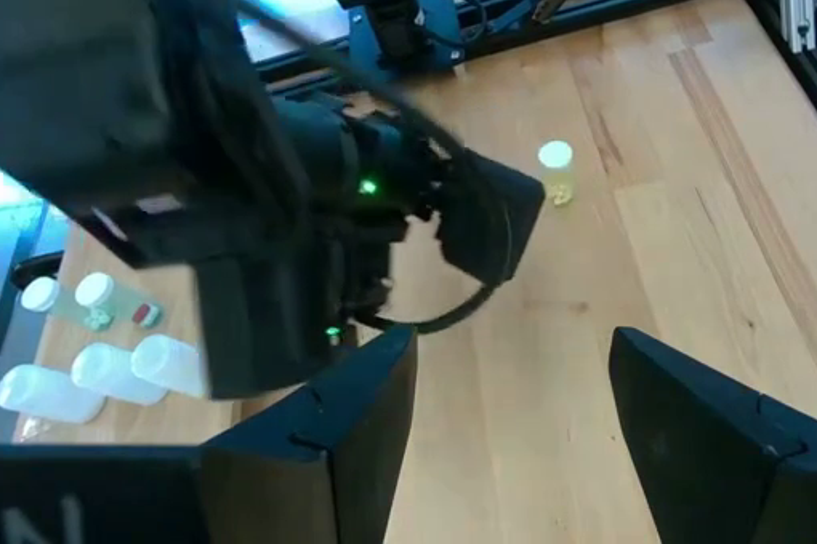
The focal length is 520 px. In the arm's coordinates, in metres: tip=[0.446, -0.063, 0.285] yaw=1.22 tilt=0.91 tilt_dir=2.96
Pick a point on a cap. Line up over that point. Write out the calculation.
Cap: at (42, 290)
Going straight down, the gripper lands at: (574, 502)
Error right in the picture ~ -0.388 m
Error up in the picture ~ 0.144 m
Picture right, in the arm's axes = (cos(yaw), sin(yaw)) = (cos(1.22), sin(1.22)) = (0.344, 0.939)
Picture up, in the arm's axes = (-sin(yaw), cos(yaw)) = (-0.939, 0.344)
Move = error right * picture right + error up * picture up = -0.388 * (0.344, 0.939) + 0.144 * (-0.939, 0.344) = (-0.269, -0.315) m
Target = tip + move = (0.446, -0.063) + (-0.269, -0.315) = (0.177, -0.378) m
Distance to move = sqrt((-0.269)**2 + (-0.315)**2) = 0.414 m
Lined up to begin with (within 0.02 m)? 0.414 >= 0.02, so no
